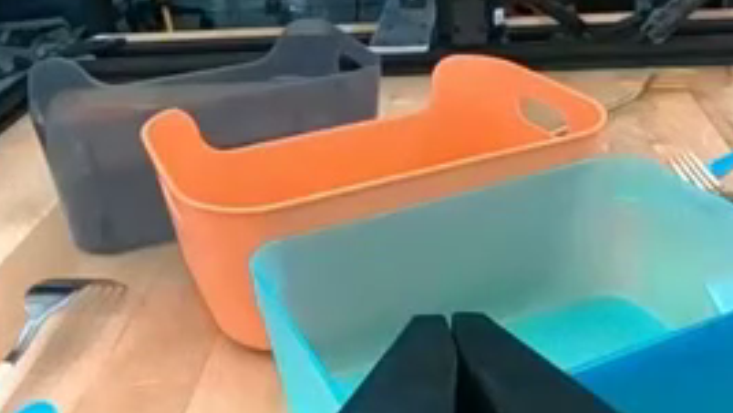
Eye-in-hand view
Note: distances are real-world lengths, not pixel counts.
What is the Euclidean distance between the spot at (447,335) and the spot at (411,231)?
0.271 m

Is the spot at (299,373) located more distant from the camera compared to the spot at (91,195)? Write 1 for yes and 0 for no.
0

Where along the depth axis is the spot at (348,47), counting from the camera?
0.550 m

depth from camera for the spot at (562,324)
0.402 m

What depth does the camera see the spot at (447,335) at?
0.097 m

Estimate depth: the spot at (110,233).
0.491 m

